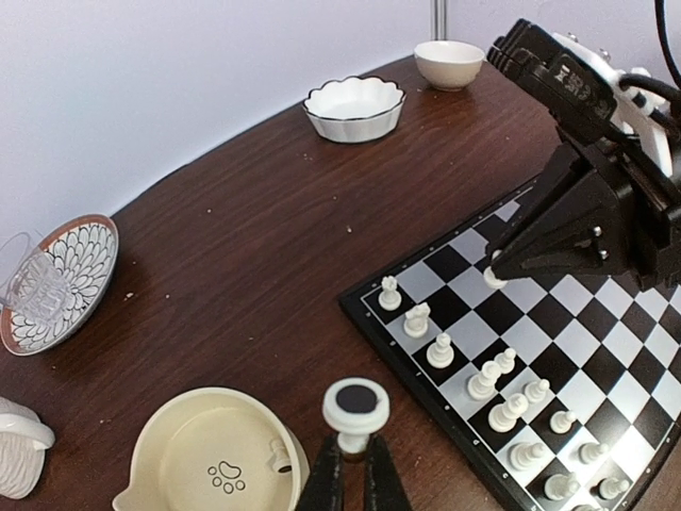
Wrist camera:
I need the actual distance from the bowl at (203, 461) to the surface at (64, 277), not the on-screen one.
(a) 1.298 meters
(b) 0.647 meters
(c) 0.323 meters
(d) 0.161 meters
c
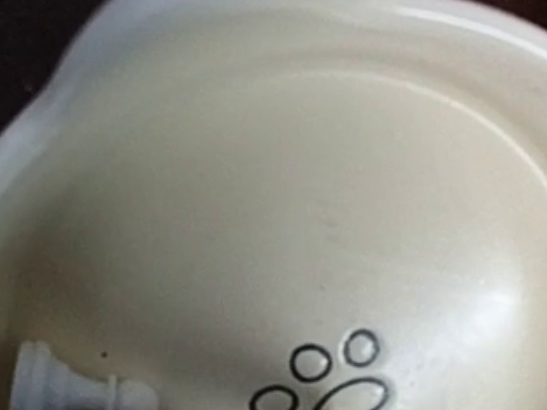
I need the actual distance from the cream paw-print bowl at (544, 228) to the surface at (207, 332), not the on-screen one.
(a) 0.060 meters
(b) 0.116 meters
a
